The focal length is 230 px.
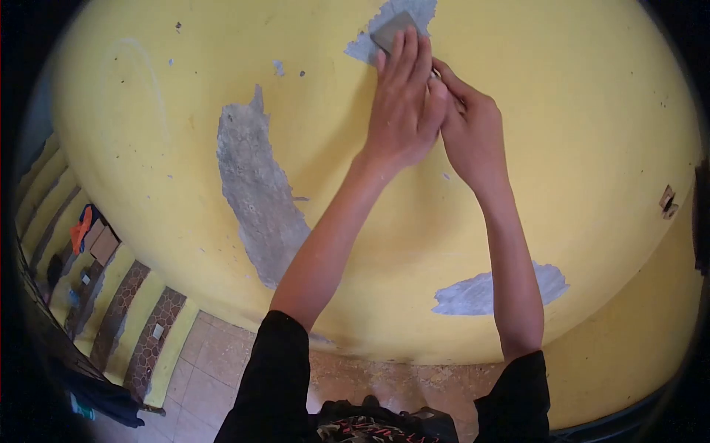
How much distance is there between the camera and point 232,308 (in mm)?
1163

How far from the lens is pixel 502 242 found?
20.0cm

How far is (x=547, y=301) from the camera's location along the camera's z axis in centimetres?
59.8

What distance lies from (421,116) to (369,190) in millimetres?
99

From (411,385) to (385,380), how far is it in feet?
0.624

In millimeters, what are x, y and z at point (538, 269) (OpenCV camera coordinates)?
(470, 138, 462)

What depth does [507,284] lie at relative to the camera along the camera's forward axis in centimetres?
21.1

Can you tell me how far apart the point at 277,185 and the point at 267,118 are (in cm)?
14.0

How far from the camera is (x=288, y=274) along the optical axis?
27.9 cm

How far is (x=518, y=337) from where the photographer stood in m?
0.215

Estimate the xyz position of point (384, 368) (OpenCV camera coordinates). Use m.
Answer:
(0.141, 1.016, 1.276)

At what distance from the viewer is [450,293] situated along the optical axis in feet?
2.001

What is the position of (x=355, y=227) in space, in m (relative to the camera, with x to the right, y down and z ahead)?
(-0.009, 0.012, 0.268)

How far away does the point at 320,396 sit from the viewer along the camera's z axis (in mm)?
1135

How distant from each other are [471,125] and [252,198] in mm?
449

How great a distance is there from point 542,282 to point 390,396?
1209 mm

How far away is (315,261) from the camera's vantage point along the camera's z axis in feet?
0.864
